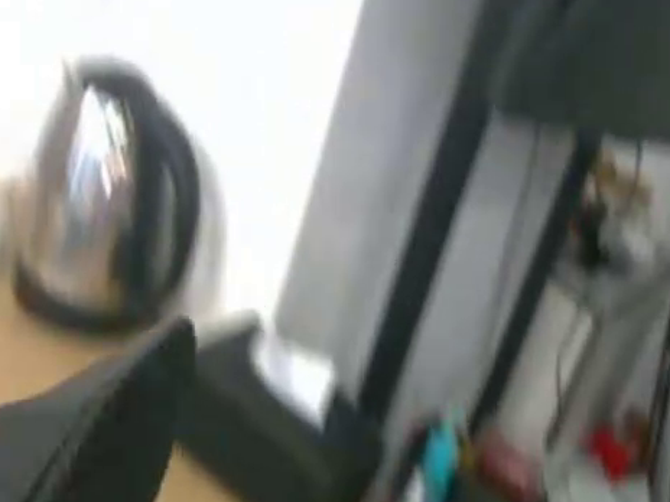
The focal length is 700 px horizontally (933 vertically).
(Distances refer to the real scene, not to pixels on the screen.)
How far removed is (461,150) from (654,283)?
1696 millimetres

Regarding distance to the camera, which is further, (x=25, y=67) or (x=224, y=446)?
(x=25, y=67)

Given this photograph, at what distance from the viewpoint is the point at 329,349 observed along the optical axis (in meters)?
0.958

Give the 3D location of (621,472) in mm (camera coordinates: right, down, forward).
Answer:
(1090, 629, 2502)

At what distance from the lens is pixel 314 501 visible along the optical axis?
70.7 cm

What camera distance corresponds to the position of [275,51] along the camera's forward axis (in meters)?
0.830

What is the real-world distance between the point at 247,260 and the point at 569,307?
1.086 m

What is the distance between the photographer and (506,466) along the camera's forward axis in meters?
1.252

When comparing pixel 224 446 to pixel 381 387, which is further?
pixel 381 387

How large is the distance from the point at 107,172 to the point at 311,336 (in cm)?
28.0

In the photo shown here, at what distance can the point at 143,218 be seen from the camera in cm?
87.0

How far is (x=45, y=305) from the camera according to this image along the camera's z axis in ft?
2.855

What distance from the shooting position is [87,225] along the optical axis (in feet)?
2.778

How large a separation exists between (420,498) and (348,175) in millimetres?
406

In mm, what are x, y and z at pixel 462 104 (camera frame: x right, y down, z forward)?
(151, -128, 823)

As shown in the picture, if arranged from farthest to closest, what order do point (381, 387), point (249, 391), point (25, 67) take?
point (25, 67) > point (381, 387) > point (249, 391)

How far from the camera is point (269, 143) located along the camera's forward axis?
84.5 cm
